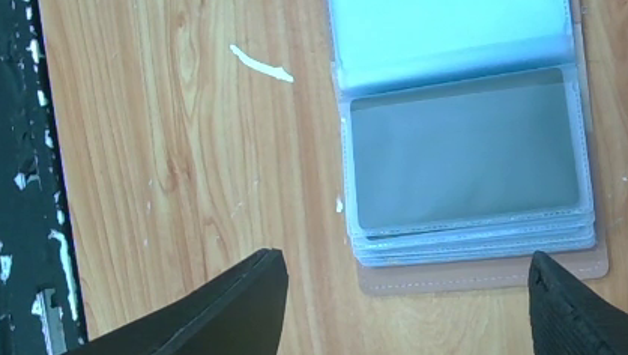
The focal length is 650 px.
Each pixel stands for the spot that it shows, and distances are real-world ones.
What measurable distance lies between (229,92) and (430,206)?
0.110 meters

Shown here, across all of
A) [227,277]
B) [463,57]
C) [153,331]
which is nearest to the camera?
[153,331]

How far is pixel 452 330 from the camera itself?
267 mm

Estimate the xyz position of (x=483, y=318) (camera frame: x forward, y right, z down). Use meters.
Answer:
(0.262, 0.071, 0.059)

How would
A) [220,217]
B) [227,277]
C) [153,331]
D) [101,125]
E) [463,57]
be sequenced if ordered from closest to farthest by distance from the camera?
[153,331], [227,277], [463,57], [220,217], [101,125]

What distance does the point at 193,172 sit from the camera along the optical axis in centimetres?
31.0

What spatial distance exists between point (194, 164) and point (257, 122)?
3.7 centimetres

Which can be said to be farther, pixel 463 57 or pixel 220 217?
pixel 220 217

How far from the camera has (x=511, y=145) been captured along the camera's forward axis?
237 mm

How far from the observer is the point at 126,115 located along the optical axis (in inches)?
12.66

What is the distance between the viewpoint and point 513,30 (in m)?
0.242

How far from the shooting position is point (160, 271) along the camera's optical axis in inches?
12.54

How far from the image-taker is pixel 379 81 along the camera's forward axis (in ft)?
0.867

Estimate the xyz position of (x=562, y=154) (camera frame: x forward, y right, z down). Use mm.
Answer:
(230, 93, -9)

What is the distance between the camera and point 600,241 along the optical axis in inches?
9.58

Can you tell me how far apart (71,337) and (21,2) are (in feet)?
0.540

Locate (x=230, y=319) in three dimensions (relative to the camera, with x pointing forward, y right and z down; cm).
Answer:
(11.2, -1.3, 2.4)

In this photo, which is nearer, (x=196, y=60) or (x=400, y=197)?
(x=400, y=197)

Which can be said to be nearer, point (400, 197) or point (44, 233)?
point (400, 197)

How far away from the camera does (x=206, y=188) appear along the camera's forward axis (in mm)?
308

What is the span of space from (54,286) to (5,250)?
33 millimetres

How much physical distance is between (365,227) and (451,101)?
2.36 inches

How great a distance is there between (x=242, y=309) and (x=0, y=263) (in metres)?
0.273
